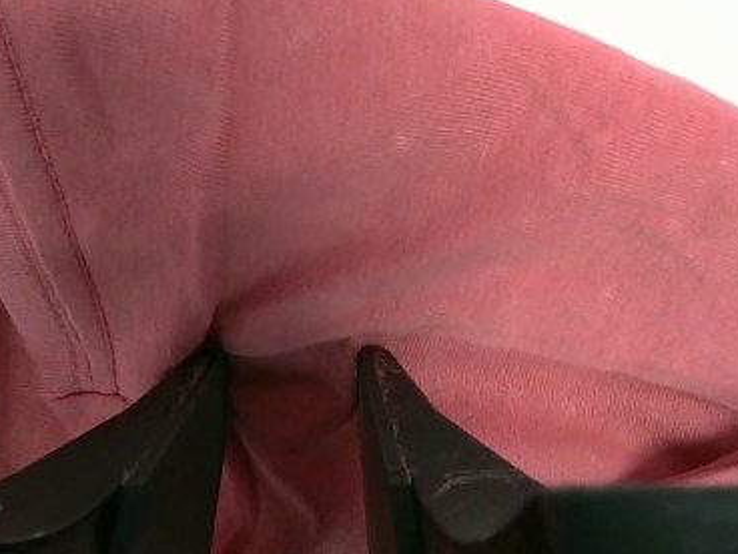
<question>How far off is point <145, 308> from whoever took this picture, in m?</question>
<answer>0.122 metres.</answer>
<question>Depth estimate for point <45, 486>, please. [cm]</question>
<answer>7.9 centimetres.</answer>
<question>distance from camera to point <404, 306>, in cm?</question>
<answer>13.3 centimetres.</answer>
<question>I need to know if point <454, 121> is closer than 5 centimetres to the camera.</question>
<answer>No.</answer>
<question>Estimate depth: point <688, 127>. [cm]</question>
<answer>12.7 centimetres.</answer>
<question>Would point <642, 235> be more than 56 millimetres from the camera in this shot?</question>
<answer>Yes.</answer>
